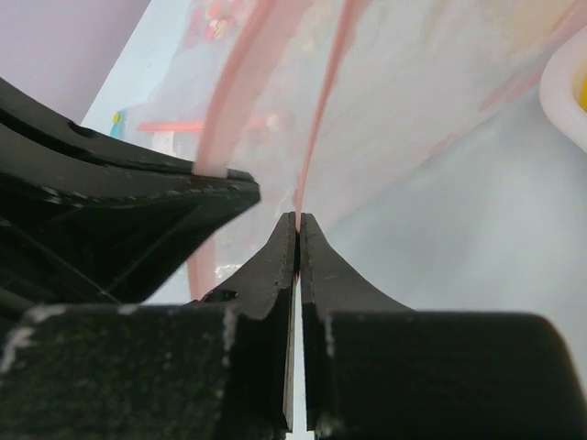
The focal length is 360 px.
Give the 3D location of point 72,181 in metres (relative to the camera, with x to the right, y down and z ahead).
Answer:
(-0.069, -0.005, 0.106)

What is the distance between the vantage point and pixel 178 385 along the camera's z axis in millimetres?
33

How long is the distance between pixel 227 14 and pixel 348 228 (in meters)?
0.47

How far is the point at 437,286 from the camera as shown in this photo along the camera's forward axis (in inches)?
11.85

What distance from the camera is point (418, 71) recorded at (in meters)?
0.38

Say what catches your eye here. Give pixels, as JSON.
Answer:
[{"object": "zipper", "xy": [319, 119]}]

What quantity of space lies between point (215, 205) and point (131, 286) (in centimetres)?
4.8

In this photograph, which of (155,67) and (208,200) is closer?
(208,200)

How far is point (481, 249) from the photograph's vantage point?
29.7cm

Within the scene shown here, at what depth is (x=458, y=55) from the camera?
366 mm

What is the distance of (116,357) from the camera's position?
3.3 centimetres

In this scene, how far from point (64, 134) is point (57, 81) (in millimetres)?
638

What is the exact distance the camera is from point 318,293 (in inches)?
2.90

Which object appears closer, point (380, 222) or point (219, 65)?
point (380, 222)

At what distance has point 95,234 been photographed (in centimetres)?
11.4

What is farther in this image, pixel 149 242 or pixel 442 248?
pixel 442 248

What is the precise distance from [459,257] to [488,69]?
0.631 feet

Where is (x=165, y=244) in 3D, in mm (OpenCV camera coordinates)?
(-55, 19, 144)
